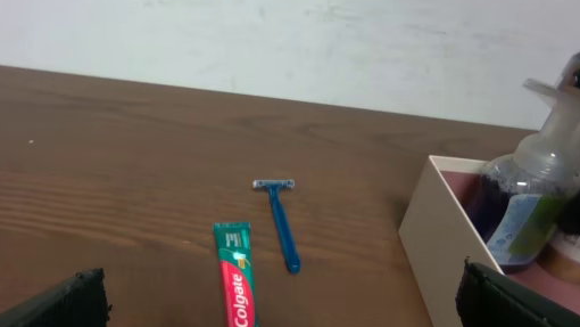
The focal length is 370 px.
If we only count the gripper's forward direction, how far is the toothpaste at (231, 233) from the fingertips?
Approx. 19.1 cm.
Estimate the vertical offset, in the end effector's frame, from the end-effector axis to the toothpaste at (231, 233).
Down 13.3 cm.
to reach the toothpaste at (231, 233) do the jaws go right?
no
